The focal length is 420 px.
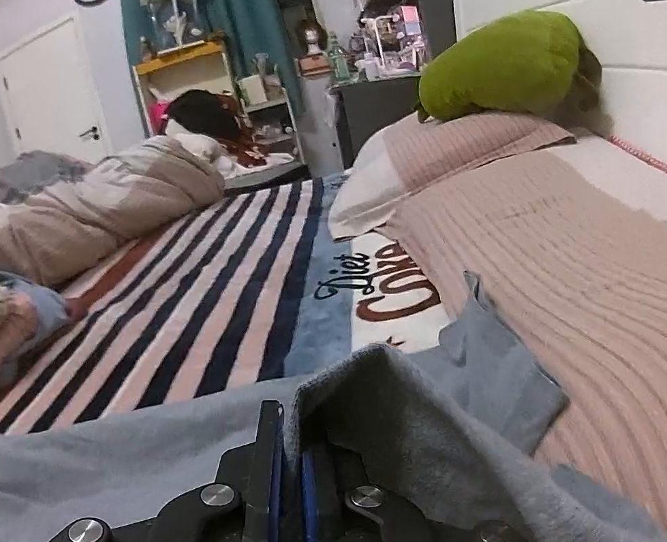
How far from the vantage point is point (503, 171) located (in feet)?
1.855

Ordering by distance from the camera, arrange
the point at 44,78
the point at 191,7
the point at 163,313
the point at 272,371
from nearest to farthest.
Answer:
1. the point at 272,371
2. the point at 163,313
3. the point at 191,7
4. the point at 44,78

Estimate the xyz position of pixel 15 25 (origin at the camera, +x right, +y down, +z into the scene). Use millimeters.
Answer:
(-2542, -2179, 2299)

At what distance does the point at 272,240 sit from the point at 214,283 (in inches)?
7.25

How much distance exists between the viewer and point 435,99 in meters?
0.773

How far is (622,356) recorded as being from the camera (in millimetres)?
208

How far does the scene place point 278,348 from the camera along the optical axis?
0.454 metres

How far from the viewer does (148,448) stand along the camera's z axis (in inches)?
11.89

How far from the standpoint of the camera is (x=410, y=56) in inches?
66.30

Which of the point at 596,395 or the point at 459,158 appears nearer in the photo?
the point at 596,395

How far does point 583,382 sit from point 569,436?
38mm

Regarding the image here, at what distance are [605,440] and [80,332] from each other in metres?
0.688

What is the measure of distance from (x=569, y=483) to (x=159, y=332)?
0.524m

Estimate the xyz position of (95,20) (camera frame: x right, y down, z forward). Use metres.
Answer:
(-1.732, -1.996, 2.423)

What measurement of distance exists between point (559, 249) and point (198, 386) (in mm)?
394

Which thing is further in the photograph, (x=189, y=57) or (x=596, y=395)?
(x=189, y=57)

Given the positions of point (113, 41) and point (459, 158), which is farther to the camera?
point (113, 41)

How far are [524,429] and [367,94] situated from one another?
130.7 cm

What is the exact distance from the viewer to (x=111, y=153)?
9.395 ft

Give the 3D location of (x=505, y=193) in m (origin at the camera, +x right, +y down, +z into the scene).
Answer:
(0.228, -0.105, 0.517)

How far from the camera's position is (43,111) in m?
2.667

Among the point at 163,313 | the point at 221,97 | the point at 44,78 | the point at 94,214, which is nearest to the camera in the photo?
the point at 163,313

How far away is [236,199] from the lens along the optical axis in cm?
125.0
